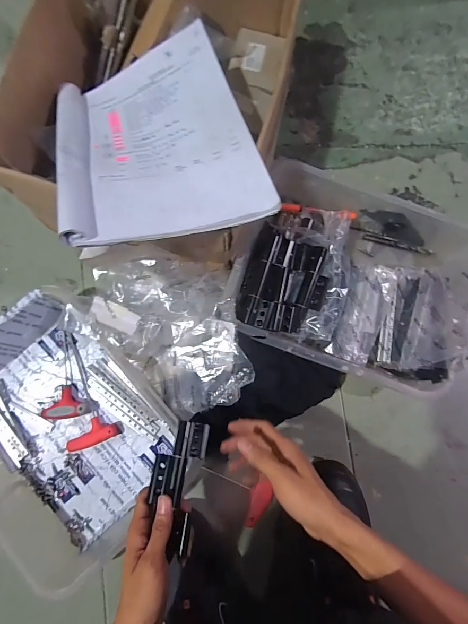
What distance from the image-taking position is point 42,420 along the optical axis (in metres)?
0.504

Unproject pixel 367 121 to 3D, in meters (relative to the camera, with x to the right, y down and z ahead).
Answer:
(0.232, -0.331, 0.556)

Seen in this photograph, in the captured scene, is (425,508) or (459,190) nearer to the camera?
(425,508)

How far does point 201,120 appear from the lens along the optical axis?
0.387 m

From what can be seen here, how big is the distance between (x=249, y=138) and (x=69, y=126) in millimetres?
215

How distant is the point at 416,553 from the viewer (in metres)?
0.463

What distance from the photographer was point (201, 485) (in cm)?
50.2

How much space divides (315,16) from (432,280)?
517mm

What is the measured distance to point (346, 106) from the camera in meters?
0.559

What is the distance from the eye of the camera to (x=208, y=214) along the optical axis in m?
0.331

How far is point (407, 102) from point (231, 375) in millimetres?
565

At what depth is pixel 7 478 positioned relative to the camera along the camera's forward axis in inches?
19.09

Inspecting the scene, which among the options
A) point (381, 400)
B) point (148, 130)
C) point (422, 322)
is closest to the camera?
point (148, 130)

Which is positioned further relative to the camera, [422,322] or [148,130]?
[422,322]

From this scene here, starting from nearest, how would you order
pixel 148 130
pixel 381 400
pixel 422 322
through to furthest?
1. pixel 148 130
2. pixel 422 322
3. pixel 381 400

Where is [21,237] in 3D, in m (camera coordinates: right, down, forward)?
(-0.351, -0.122, 0.528)

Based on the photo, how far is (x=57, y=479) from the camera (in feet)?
1.610

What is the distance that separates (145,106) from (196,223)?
0.670 ft

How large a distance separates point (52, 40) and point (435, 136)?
23.67 inches

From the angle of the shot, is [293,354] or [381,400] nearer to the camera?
[293,354]

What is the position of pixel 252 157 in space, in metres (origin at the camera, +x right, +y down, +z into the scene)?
(0.021, -0.170, 0.351)

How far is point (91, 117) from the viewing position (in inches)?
16.11

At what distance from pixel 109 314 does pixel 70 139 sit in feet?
0.727
